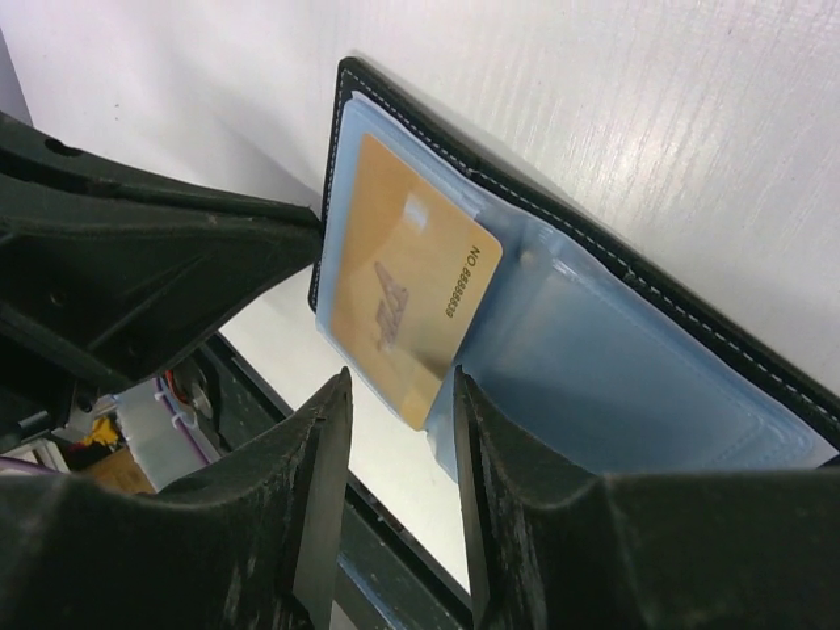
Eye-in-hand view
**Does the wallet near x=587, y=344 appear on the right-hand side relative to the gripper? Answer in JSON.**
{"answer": true}

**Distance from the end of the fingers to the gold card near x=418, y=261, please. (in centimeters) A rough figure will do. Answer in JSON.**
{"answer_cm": 4}

